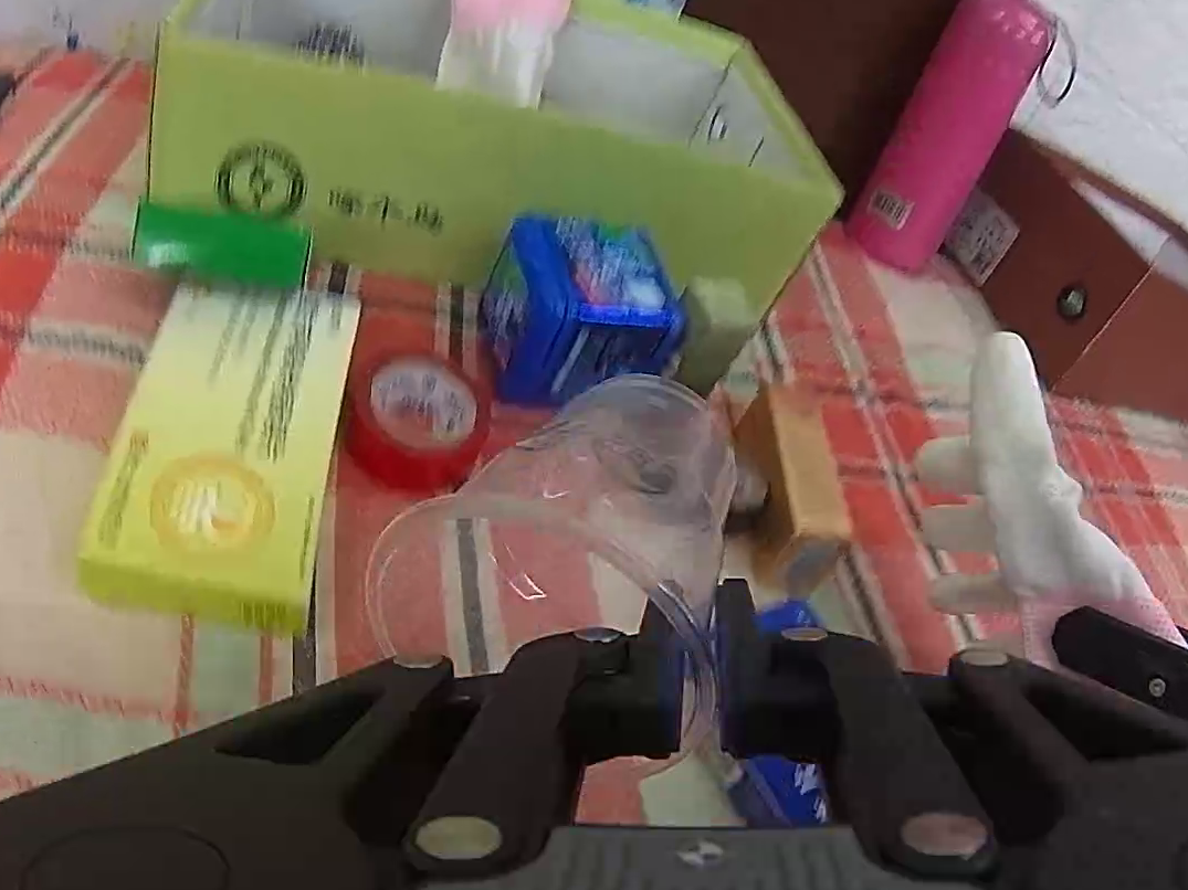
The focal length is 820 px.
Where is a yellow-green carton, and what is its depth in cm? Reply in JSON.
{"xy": [225, 458], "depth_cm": 20.3}
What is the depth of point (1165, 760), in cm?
6.5
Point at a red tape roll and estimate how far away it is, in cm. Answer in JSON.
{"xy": [419, 414], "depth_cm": 25.3}
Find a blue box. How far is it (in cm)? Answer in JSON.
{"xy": [579, 304], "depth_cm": 27.2}
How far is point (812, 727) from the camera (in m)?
0.09
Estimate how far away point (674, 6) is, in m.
0.43
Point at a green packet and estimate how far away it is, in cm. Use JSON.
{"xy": [220, 243], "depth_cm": 22.6}
